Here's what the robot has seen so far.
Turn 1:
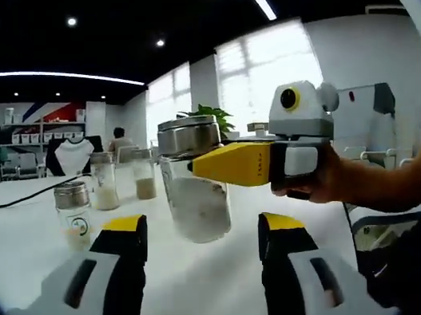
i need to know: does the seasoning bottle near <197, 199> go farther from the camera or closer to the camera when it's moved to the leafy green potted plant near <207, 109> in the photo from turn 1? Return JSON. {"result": "farther"}
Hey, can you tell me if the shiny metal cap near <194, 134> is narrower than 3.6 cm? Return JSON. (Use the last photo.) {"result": true}
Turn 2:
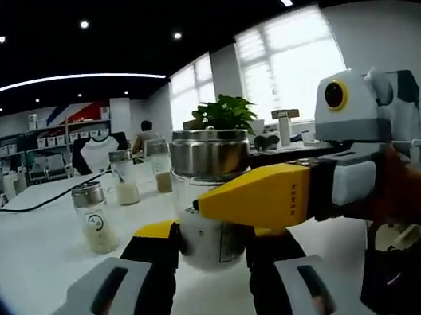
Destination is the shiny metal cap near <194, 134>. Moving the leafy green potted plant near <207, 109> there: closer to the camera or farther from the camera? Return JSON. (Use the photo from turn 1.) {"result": "closer"}
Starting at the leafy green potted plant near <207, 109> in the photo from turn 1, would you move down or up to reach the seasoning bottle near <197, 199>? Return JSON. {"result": "down"}
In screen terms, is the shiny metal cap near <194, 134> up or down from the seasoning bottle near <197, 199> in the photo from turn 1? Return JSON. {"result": "up"}
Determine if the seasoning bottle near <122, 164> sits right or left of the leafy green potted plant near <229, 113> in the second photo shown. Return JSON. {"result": "left"}
